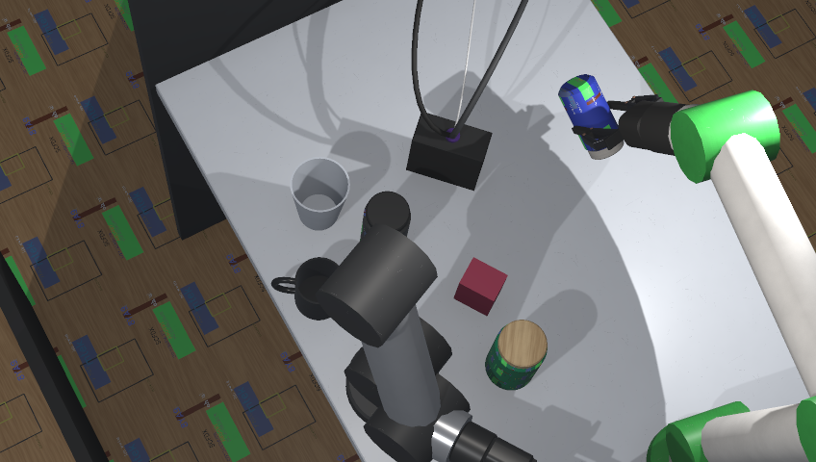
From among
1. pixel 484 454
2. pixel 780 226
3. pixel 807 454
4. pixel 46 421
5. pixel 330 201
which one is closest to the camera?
pixel 807 454

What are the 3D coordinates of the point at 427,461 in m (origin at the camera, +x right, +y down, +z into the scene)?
(0.028, 0.332, 1.942)

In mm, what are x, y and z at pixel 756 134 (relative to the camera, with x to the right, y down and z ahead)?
(446, -124, 1727)

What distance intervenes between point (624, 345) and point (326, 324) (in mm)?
471

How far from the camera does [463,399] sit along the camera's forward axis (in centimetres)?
195.6

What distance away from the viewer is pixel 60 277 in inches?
112.09

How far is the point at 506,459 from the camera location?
1900 mm

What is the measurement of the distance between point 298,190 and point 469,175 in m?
0.273

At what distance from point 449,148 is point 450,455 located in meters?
0.479

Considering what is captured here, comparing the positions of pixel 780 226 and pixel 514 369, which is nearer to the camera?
pixel 780 226

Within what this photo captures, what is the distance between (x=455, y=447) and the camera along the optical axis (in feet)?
6.328

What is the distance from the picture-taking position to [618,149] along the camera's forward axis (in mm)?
2044

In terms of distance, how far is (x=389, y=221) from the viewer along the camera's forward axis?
2032 mm

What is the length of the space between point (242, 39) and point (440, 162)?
0.403m

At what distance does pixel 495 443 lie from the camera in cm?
191.2

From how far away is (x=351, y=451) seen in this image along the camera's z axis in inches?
108.90

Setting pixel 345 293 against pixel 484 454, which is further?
pixel 484 454
